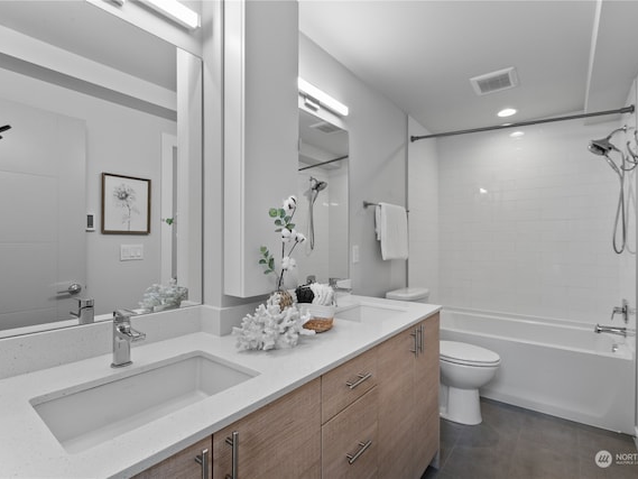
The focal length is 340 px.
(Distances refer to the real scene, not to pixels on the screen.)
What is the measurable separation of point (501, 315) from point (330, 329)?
2.68 metres

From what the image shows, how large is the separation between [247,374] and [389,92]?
2.51 metres

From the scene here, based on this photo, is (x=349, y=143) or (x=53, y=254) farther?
(x=349, y=143)

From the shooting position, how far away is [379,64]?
2.37 m

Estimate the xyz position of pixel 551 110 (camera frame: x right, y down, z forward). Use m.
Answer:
(2.14, -1.19, 3.16)

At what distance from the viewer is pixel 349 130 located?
2398 mm

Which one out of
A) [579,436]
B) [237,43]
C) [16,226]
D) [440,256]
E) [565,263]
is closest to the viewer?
[16,226]

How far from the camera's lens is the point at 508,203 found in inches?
137

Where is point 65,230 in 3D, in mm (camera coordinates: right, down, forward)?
(-809, -29, 1095)

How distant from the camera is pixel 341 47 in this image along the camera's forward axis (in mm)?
2172

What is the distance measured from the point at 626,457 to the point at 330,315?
203 cm

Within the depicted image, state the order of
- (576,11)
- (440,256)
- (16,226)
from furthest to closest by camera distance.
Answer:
(440,256), (576,11), (16,226)

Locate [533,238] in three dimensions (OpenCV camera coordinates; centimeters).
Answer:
(210, -1, 335)

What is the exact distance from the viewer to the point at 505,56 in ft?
7.41

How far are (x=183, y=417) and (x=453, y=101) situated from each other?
10.1 ft

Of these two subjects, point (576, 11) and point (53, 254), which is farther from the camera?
point (576, 11)

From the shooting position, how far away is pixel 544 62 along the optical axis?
91.0 inches

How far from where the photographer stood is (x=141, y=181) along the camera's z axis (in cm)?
129

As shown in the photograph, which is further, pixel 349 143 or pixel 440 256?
pixel 440 256

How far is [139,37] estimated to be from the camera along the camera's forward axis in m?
1.25

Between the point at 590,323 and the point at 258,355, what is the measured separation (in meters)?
3.25

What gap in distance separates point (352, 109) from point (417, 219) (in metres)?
1.45

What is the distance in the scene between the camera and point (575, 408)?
2.36 m
